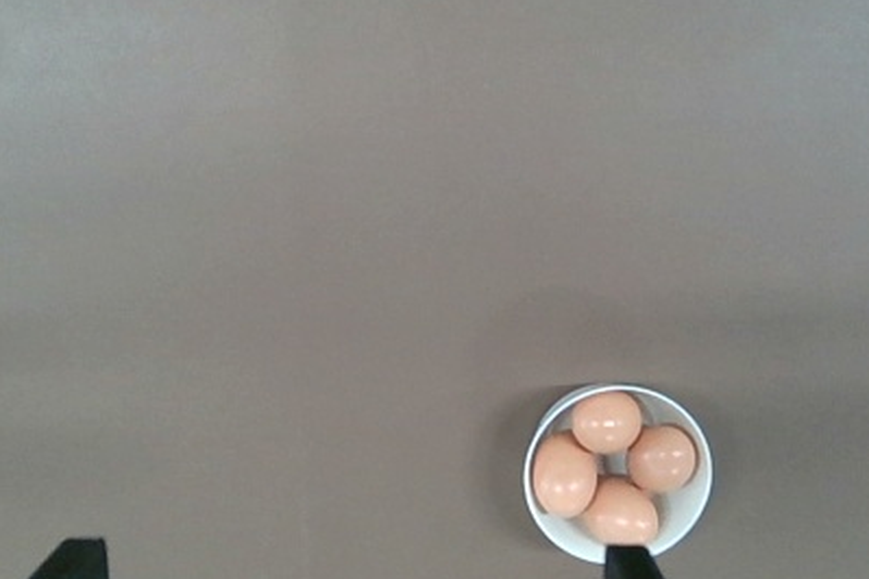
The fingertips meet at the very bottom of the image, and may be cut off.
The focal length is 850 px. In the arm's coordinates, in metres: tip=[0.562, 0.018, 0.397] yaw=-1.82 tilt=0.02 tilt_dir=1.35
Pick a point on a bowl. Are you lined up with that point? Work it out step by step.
Bowl: pixel (682, 503)
Going straight down, the gripper lands at: (407, 276)
Gap right in the picture ~ 0.175 m
Gap up in the picture ~ -0.142 m
Picture right, in the arm's axes = (cos(yaw), sin(yaw)) = (cos(-1.82), sin(-1.82)) = (-0.247, -0.969)
Picture up, in the arm's axes = (-sin(yaw), cos(yaw)) = (0.969, -0.247)
Move = gap right * picture right + gap up * picture up = 0.175 * (-0.247, -0.969) + (-0.142) * (0.969, -0.247) = (-0.181, -0.135) m
Goal = tip + move = (0.562, 0.018) + (-0.181, -0.135) = (0.381, -0.117) m
Distance to move = sqrt((-0.181)**2 + (-0.135)**2) = 0.226 m
Lined up (within 0.02 m)? 0.226 >= 0.02, so no
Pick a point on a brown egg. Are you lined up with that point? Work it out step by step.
Brown egg: pixel (619, 519)
Going straight down, the gripper lands at: (407, 276)
Gap right in the picture ~ 0.131 m
Gap up in the picture ~ -0.145 m
Picture right, in the arm's axes = (cos(yaw), sin(yaw)) = (cos(-1.82), sin(-1.82)) = (-0.247, -0.969)
Picture up, in the arm's axes = (-sin(yaw), cos(yaw)) = (0.969, -0.247)
Move = gap right * picture right + gap up * picture up = 0.131 * (-0.247, -0.969) + (-0.145) * (0.969, -0.247) = (-0.173, -0.091) m
Goal = tip + move = (0.562, 0.018) + (-0.173, -0.091) = (0.389, -0.073) m
Distance to move = sqrt((-0.173)**2 + (-0.091)**2) = 0.195 m
Lined up (within 0.02 m)? 0.195 >= 0.02, so no
